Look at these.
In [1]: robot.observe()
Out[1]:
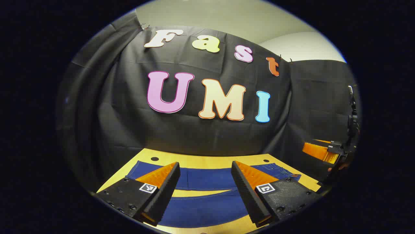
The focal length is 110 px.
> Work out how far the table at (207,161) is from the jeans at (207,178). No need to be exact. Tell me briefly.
The table at (207,161) and the jeans at (207,178) sit about 18 cm from each other.
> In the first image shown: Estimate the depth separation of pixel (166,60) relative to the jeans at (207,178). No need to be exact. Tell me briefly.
From the camera, pixel (166,60) is more distant than the jeans at (207,178) by 11 cm.
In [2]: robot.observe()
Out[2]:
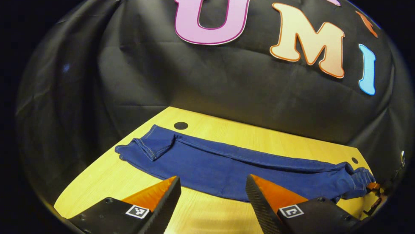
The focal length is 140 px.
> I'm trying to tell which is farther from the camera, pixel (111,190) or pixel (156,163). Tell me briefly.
From the camera's viewpoint, the farther of pixel (111,190) and pixel (156,163) is pixel (156,163).
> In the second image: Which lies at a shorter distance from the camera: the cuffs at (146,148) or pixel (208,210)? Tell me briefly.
Comparing the cuffs at (146,148) with pixel (208,210), the nearer to the camera is pixel (208,210).
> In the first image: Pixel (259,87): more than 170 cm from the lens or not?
no
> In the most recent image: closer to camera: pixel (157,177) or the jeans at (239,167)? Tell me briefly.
Of pixel (157,177) and the jeans at (239,167), the lower depth value goes to pixel (157,177).
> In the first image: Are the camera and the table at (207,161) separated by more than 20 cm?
yes
